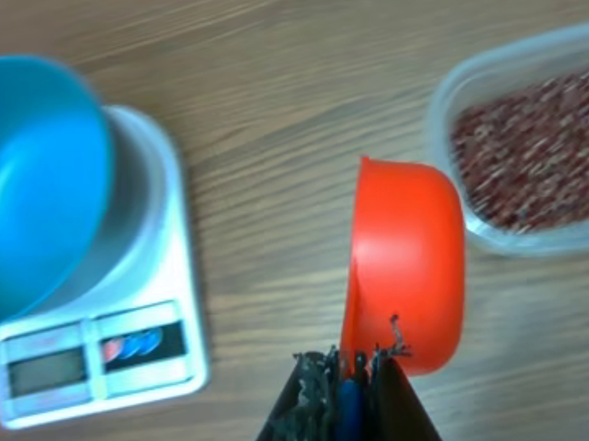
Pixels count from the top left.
The estimated width of the orange scoop seen at <404, 264> is 2.7 cm.
The estimate for the length of the orange scoop seen at <404, 264> is 4.3 cm.
